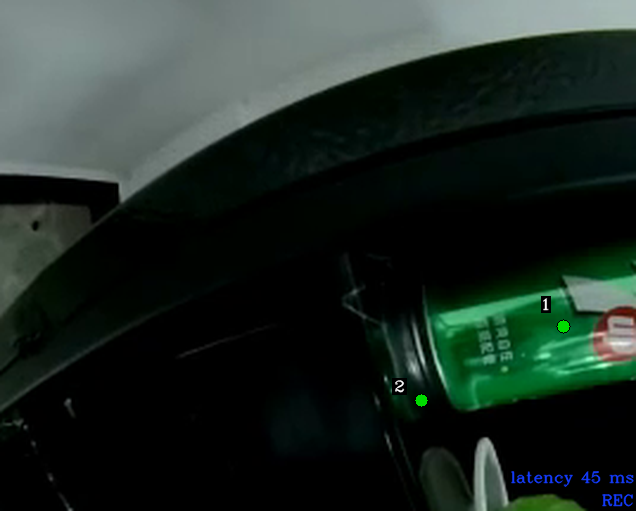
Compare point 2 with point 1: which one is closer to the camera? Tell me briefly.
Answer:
Point 1 is closest.
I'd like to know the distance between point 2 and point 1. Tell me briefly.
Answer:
Straight line: 2 inches.
